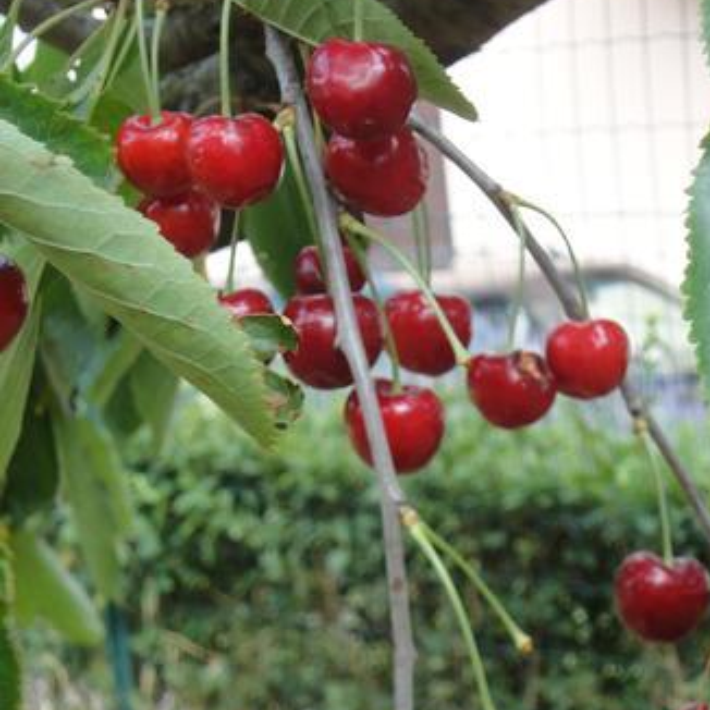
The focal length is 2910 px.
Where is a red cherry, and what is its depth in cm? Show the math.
Position in the image: (360, 88)
Endpoints: (308, 64), (410, 109)
Span in pixels = sqrt((410 - 308)^2 + (109 - 64)^2) = 111 px
Actual span: about 2.6 cm
Depth = focal length * actual span / span in pixels = 2910 * 2.6 / 111 = 68.2 cm
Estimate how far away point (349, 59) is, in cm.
67.2
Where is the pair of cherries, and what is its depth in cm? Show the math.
Position in the image: (199, 170)
Endpoints: (129, 179), (282, 160)
Span in pixels = sqrt((282 - 129)^2 + (179 - 160)^2) = 154 px
Actual span: about 3.7 cm
Depth = focal length * actual span / span in pixels = 2910 * 3.7 / 154 = 69.9 cm
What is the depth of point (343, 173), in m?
0.712
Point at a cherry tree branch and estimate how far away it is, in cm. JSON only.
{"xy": [384, 491], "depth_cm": 64.7}
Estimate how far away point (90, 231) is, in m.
0.592
